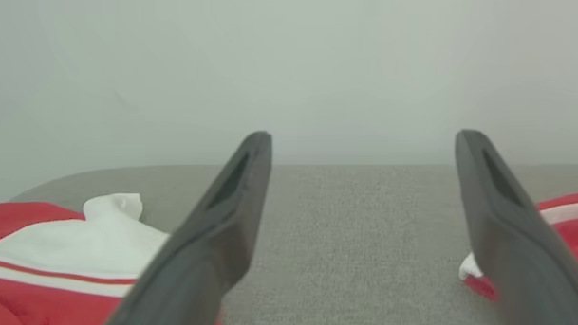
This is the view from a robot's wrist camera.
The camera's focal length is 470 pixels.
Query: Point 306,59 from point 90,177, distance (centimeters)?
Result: 25.7
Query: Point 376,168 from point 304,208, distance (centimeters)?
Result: 9.2
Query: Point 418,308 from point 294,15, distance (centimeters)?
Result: 36.2
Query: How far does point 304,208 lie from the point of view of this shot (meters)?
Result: 0.362
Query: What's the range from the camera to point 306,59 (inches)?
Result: 21.0
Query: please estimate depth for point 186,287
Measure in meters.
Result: 0.071
